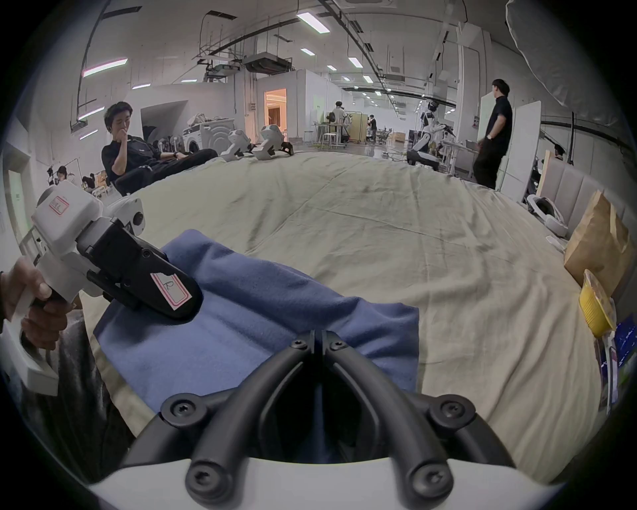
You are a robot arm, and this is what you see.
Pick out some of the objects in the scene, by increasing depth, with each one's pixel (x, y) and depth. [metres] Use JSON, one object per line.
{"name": "blue cloth", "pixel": [251, 309], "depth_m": 0.139}
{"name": "white chair", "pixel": [330, 137], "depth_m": 4.811}

